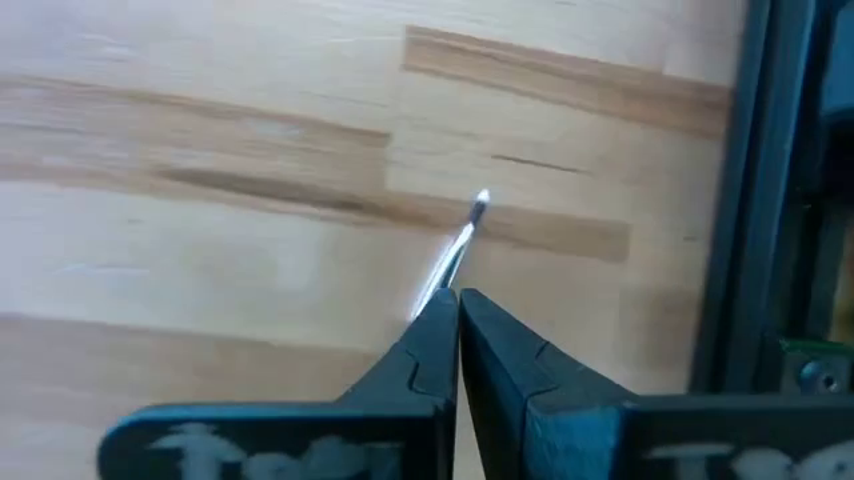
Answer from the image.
What depth would a depth sensor at the camera report for the thin brush near column 458, row 247? Answer: ~12.3cm
The gripper needs to line up with the thin brush near column 458, row 247; what side-to-side move does that take? Answer: left: 0.1cm
How far is the thin brush near column 458, row 247 from the tool's pointing line, up or down, in the wrist camera image? Answer: up: 1.0cm
